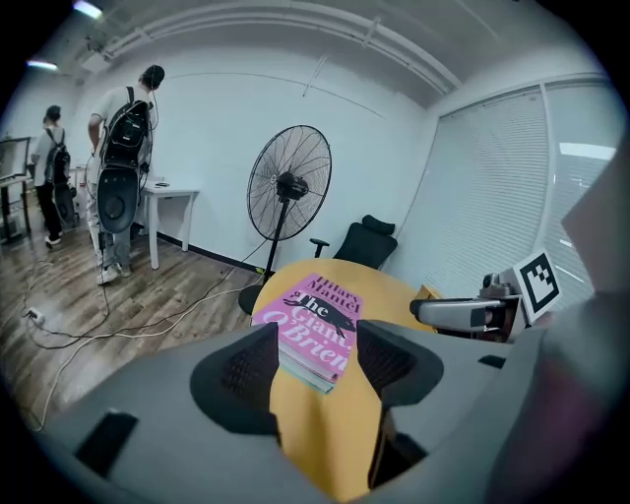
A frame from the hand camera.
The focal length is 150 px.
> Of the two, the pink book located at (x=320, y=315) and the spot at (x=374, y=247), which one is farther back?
the spot at (x=374, y=247)
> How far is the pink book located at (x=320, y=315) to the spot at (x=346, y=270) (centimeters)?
around 46.6 cm
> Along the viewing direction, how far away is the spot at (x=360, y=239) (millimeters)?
around 1411 mm
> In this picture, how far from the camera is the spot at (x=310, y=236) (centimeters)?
around 152.6 cm
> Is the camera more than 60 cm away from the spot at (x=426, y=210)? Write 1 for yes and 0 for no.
1
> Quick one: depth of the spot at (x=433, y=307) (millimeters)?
around 128 mm
